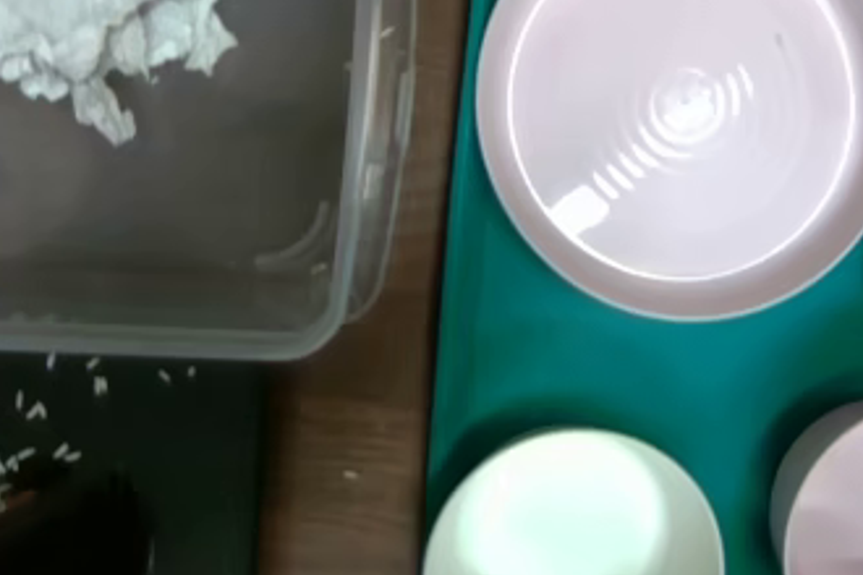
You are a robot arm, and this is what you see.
### In the wrist camera image, what side-to-side and up-down translation aligns the tool tip with the bowl seen at x=571, y=552?
Right: 0.008 m and down: 0.229 m

### What is the forward (approach-axis) distance from the jaw tips to the teal tray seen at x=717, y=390?
0.241 m

### How far ahead of the fingertips is the bowl seen at x=571, y=552, measured along the gripper's pointing direction?
0.200 m

### What depth does the camera see the round white-pink plate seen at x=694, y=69 at?
0.372 m

### Looking down from my wrist, is the round white-pink plate off to my left? Write 1 for yes and 0 for no.
0

